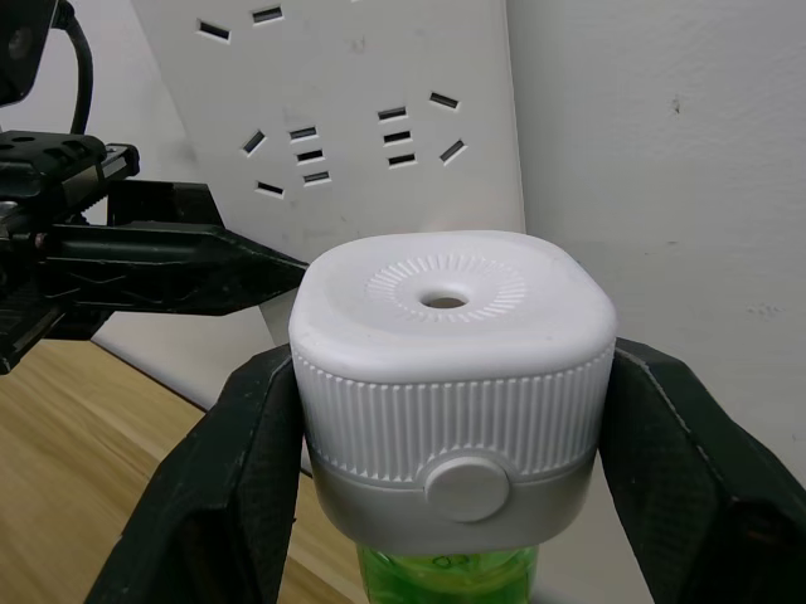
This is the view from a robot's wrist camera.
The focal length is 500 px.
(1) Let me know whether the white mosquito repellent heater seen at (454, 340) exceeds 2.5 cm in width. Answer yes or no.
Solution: yes
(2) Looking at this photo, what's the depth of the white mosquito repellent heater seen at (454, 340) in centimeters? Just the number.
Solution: 7.2
